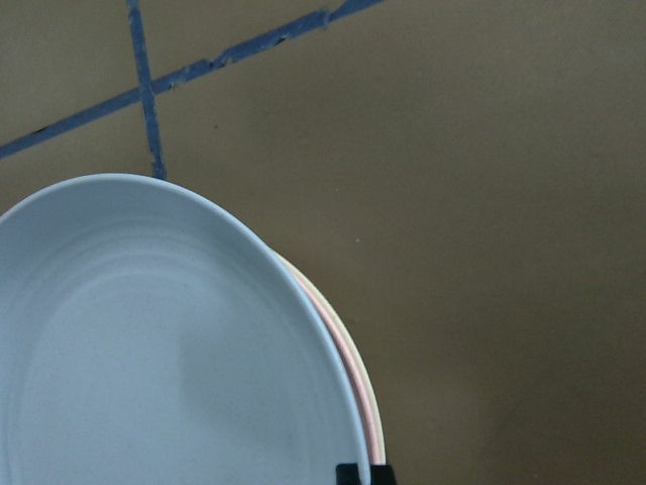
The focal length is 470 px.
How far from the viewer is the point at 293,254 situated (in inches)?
10.02

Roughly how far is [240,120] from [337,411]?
0.175 metres

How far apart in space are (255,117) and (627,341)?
0.702 feet

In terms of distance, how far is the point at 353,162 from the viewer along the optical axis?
24.5 centimetres

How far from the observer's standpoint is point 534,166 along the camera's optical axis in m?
0.214

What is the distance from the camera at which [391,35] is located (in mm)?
240

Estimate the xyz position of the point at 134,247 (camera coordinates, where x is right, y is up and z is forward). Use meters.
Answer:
(-0.081, -0.003, 0.199)

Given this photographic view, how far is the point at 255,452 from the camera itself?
7.22 inches

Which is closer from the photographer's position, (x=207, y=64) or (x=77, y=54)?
(x=207, y=64)

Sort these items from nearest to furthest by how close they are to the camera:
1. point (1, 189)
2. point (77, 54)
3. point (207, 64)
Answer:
1. point (207, 64)
2. point (77, 54)
3. point (1, 189)

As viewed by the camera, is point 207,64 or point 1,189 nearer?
point 207,64

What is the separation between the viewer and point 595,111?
20.6 centimetres

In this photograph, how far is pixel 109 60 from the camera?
0.309 metres

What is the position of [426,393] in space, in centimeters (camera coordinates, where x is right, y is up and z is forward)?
(5.0, -7.4, 22.6)

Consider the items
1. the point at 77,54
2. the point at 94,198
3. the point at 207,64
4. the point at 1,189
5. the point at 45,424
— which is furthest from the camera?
the point at 1,189

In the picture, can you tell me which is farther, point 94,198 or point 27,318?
point 27,318

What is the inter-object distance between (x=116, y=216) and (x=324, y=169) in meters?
0.107

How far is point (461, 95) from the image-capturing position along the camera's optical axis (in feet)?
0.744

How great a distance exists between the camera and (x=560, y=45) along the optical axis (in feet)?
0.695

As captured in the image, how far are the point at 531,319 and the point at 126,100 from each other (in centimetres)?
27.1

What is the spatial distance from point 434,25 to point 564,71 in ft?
0.215

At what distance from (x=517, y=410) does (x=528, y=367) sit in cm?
2.1

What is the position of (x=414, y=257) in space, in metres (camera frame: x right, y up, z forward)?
(0.045, -0.008, 0.232)
